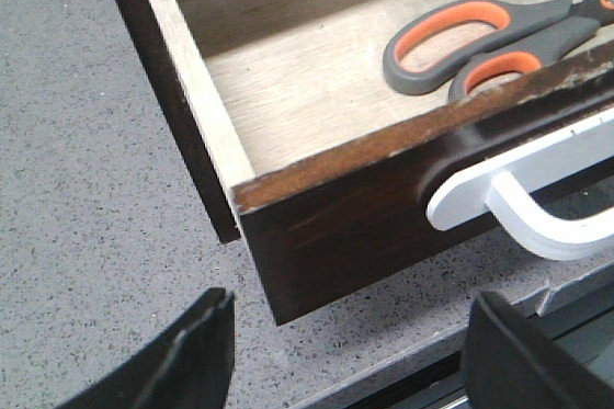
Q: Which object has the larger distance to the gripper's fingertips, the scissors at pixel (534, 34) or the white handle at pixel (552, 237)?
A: The scissors.
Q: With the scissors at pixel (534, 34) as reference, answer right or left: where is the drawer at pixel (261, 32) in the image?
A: Left.
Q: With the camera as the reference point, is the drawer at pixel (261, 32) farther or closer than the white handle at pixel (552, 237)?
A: Farther.
